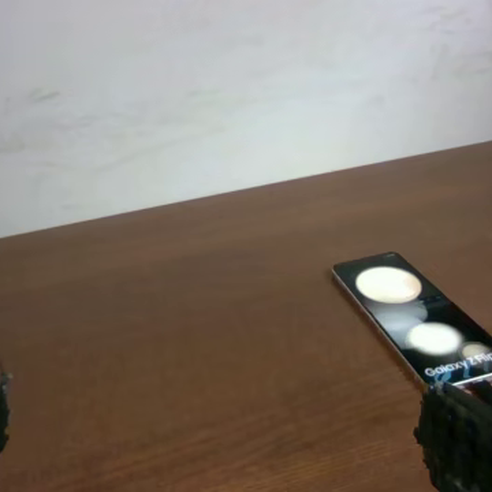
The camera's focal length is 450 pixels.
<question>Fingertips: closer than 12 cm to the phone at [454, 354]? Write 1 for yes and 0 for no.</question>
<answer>0</answer>
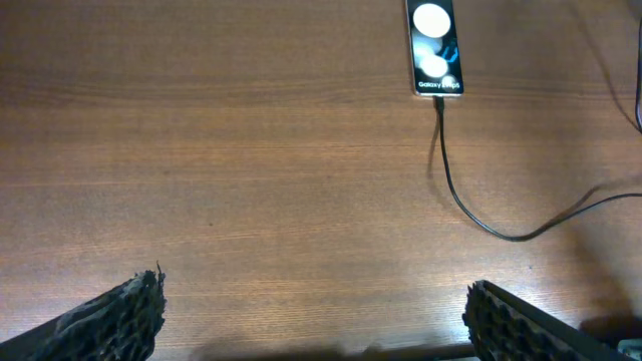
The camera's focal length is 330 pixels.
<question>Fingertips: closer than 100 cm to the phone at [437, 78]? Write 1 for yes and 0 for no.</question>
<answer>1</answer>
